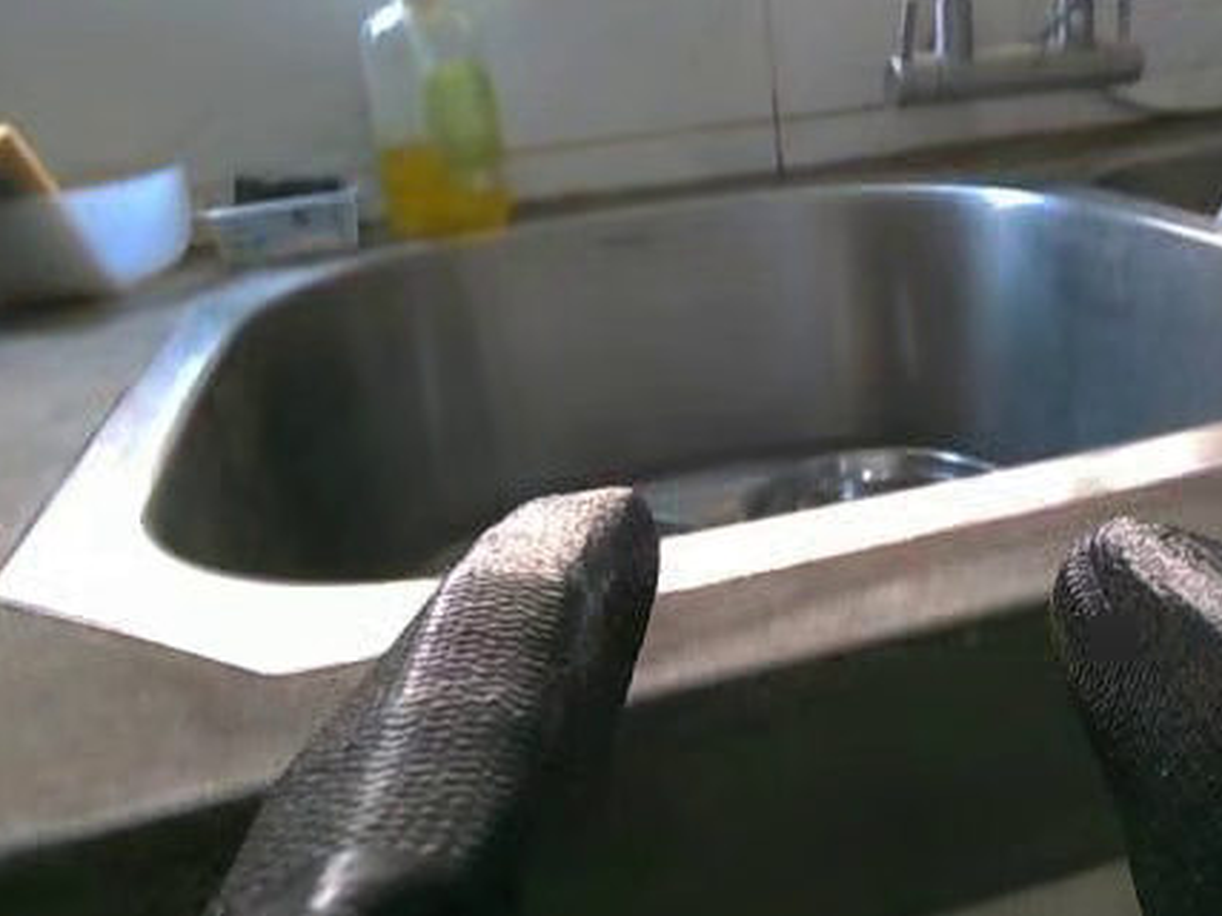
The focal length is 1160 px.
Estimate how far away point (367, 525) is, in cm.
61.4
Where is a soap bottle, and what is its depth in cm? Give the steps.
Position in the image: (436, 118)
Edge pixels: (365, 67), (478, 49)
Size in the image = √((478 − 365)² + (67 − 49)²) = 114 px
Actual size ≈ 6.2 cm
Depth = focal length × actual size ÷ size in the image = 1160 × 6.2 ÷ 114 = 63.1 cm
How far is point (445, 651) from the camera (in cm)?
7.0
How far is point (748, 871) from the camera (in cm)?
23.1
